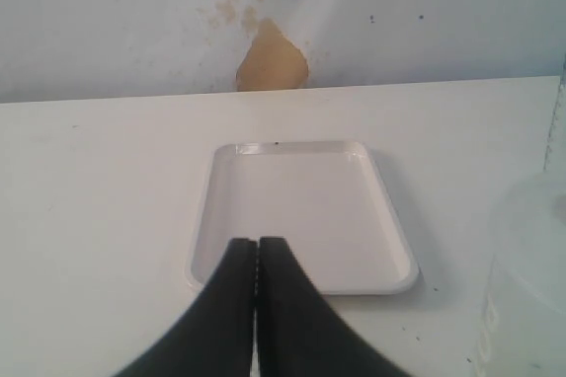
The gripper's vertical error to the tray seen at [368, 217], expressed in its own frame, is 15 centimetres down.
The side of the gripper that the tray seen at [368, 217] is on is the right.
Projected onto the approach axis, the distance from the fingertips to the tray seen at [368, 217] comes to 29 centimetres.
